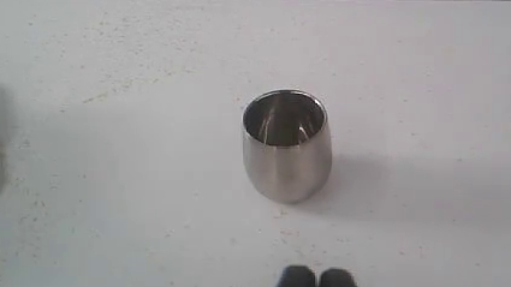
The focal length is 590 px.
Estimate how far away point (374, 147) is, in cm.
54.4
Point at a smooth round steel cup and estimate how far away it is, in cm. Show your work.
Position in the image: (292, 173)
Edge pixels: (287, 90), (287, 202)
Apparent size = 202 − 90 = 112 px
Physical size ≈ 9.2 cm
Depth = focal length × physical size ÷ apparent size = 590 × 9.2 ÷ 112 = 48.5 cm
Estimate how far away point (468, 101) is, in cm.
58.2
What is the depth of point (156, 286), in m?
0.451
